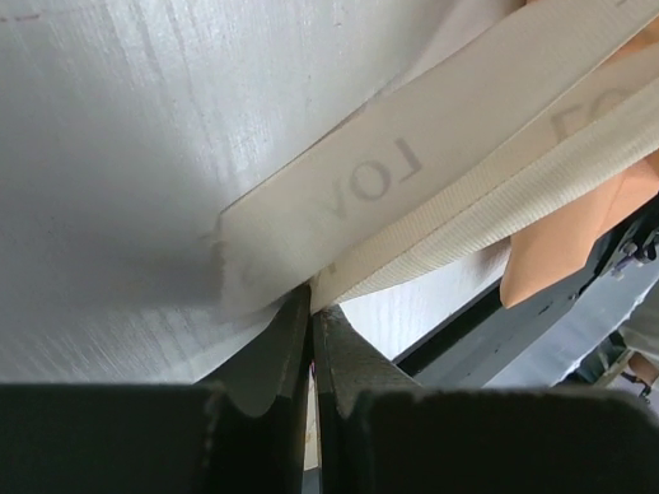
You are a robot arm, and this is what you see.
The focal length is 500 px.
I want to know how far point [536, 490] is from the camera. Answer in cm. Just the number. 3.0
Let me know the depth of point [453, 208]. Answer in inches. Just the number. 4.8
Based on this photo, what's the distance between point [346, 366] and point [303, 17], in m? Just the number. 0.061
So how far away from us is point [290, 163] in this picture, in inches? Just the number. 4.3
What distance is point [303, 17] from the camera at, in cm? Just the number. 8.6
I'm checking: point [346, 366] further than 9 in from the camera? No
